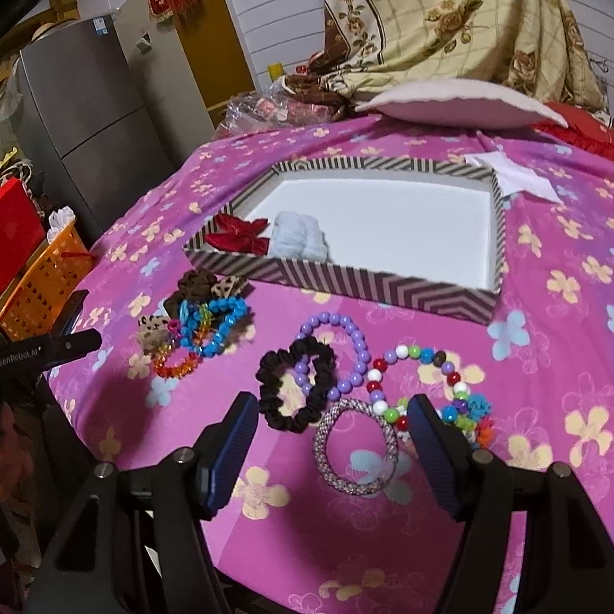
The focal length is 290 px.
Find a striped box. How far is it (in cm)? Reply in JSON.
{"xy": [443, 299], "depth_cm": 19.9}
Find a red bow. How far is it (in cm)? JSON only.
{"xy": [242, 237], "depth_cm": 30.4}
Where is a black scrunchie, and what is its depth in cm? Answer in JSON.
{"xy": [325, 380], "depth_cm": 18.8}
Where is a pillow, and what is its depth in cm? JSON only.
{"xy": [459, 103], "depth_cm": 38.8}
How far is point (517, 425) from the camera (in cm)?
14.9
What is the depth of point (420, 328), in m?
0.216
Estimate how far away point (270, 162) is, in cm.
48.0
